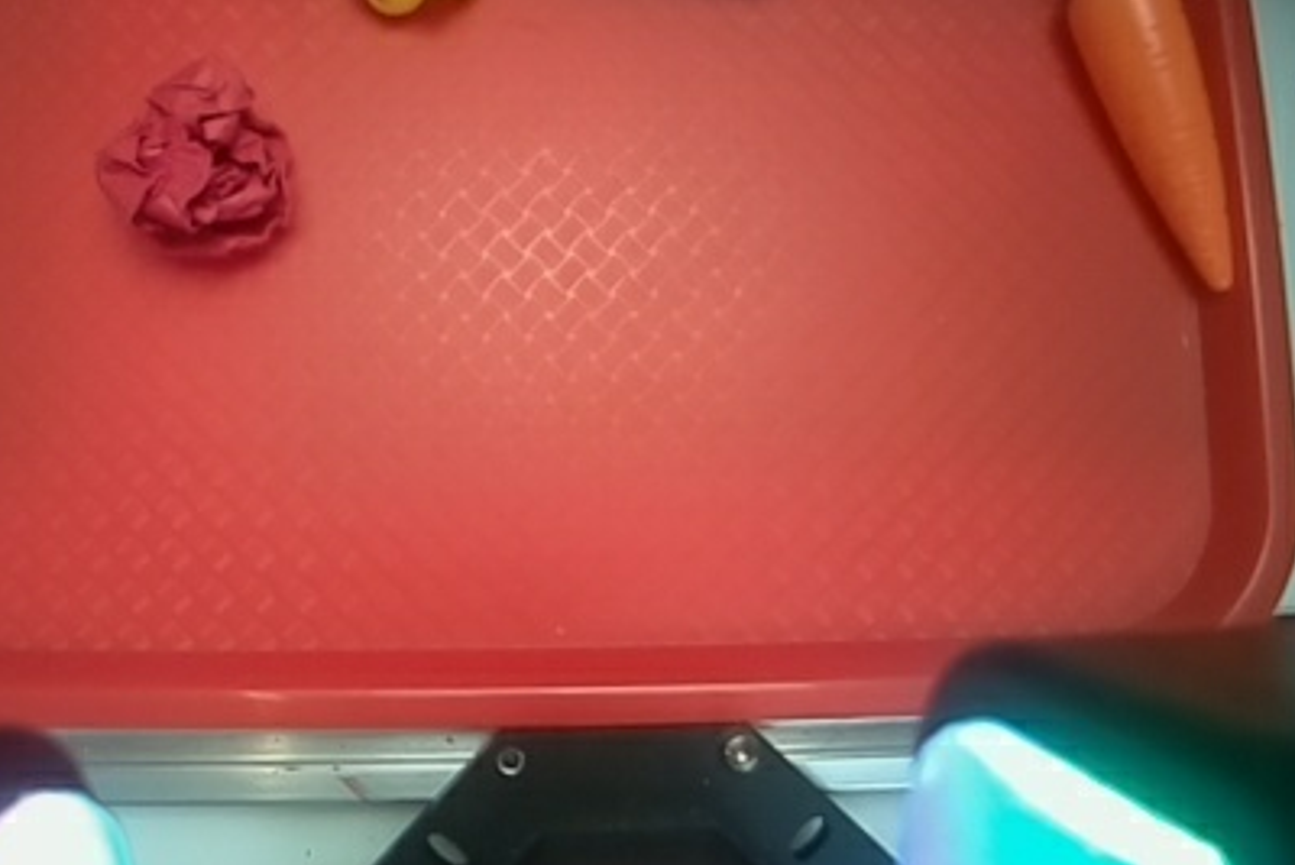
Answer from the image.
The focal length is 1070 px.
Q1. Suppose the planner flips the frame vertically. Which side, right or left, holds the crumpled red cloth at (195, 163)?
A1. left

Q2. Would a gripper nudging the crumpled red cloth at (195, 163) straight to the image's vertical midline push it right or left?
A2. right

